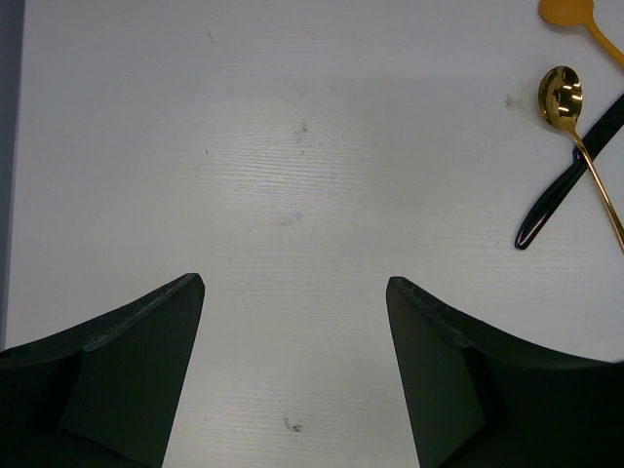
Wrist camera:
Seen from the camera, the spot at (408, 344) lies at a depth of 0.12 m.
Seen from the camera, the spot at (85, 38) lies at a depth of 0.38 m.
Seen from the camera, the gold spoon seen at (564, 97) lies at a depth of 0.32 m.
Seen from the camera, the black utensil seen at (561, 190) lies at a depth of 0.33 m.
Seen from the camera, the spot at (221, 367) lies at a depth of 0.35 m.
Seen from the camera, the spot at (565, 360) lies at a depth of 0.07 m.
